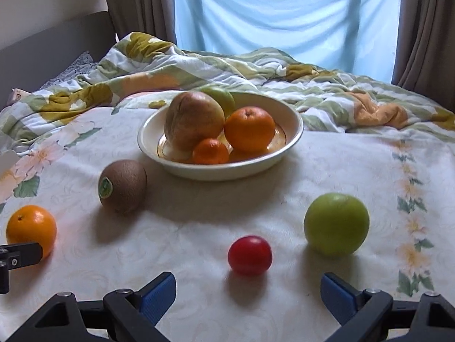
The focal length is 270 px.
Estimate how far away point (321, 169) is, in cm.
29.6
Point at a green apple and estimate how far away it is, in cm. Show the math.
Pixel: (337, 221)
Edges: (330, 256), (342, 194)
Apparent size = sqrt((342 - 330)^2 + (256 - 194)^2) = 63 px
Actual size ≈ 4.8 cm
Depth = focal length * actual size / apparent size = 270 * 4.8 / 63 = 20.6 cm
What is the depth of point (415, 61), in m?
0.962
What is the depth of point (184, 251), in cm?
22.1
